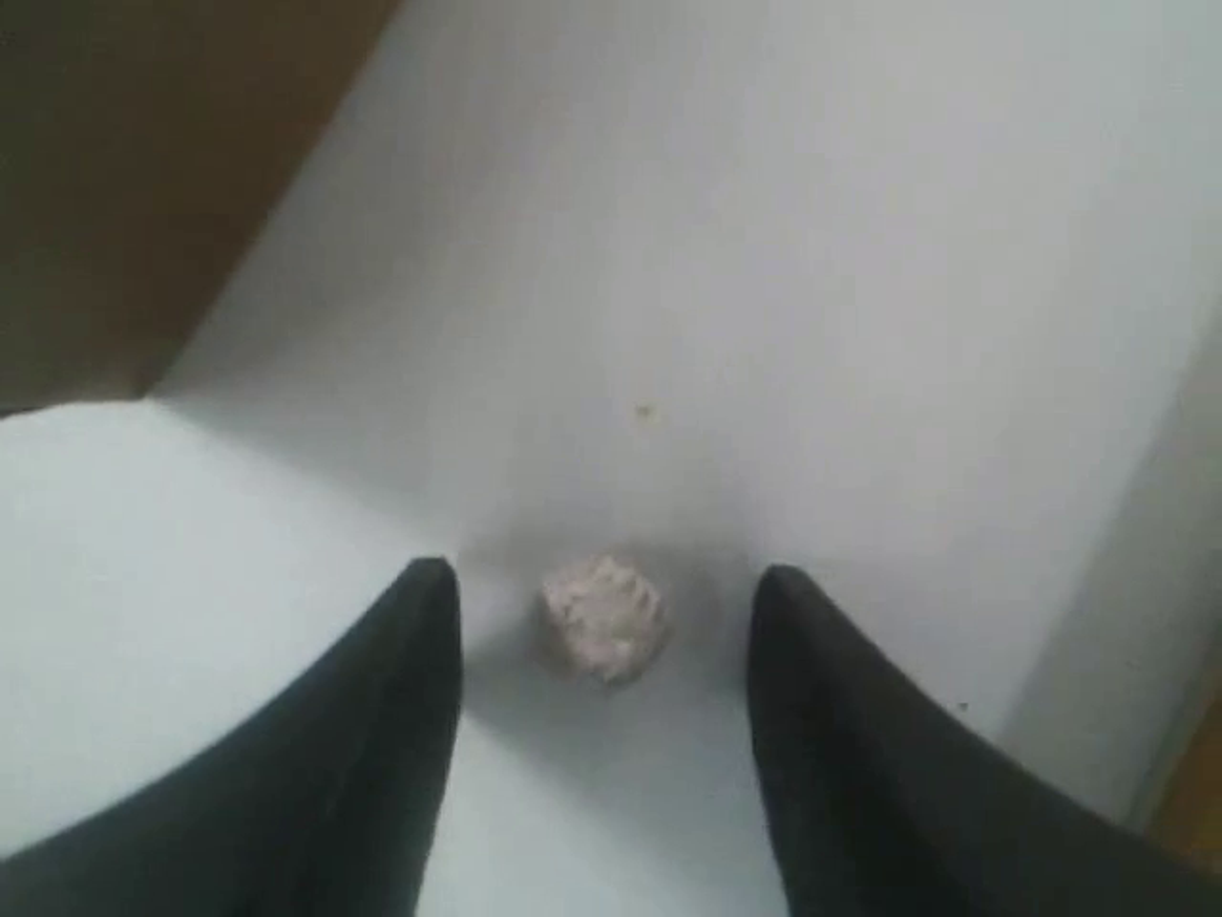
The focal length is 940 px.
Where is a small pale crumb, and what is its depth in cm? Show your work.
Location: (602, 621)
Edge pixels: (554, 572), (651, 661)
Size in pixels = sqrt((651 - 554)^2 + (661 - 572)^2) = 132 px
True size: about 1.7 cm
Distance from the camera = focal length * true size / size in pixels = 940 * 1.7 / 132 = 12.1 cm
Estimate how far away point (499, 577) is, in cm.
12.5
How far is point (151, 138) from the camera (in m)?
0.096
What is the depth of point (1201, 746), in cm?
12.1
